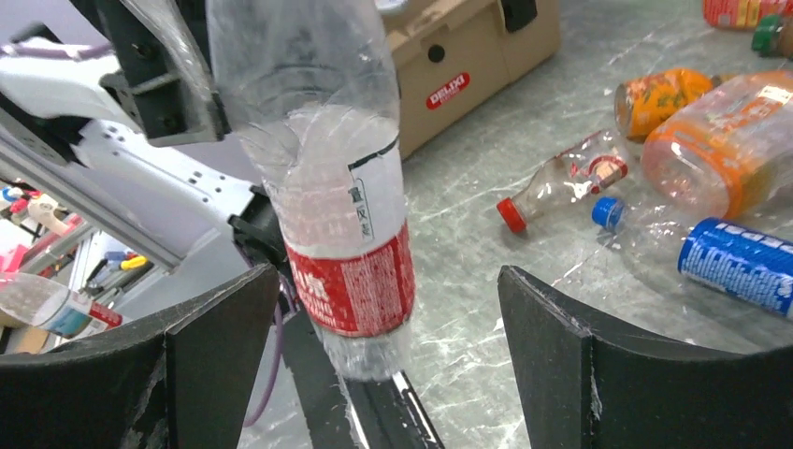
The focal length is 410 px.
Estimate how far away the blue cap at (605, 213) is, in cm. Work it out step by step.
Actual span ≈ 3.1 cm
Endpoints: (600, 225), (614, 197)
Span in the image = √((614 - 600)² + (225 - 197)²) = 31 px
Depth = focal length × actual span / span in the image = 410 × 3.1 / 31 = 41.0 cm
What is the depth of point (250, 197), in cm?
47.9
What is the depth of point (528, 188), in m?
0.462
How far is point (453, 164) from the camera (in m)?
0.607
